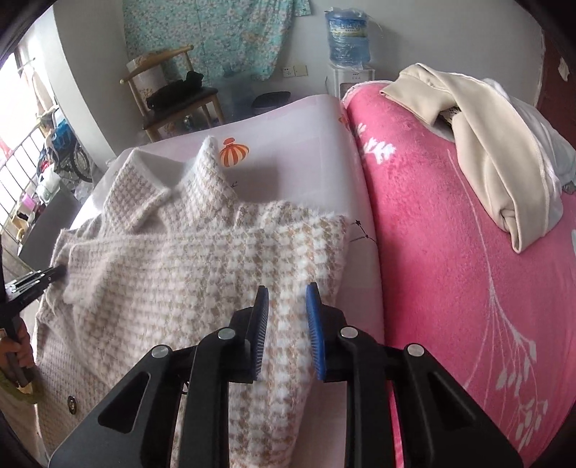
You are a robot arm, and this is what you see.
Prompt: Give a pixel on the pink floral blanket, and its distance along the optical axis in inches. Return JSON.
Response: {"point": [450, 288], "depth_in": 5}

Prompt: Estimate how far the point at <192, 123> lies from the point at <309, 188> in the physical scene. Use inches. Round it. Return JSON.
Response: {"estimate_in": 60}

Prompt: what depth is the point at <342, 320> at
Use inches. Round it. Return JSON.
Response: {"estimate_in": 3}

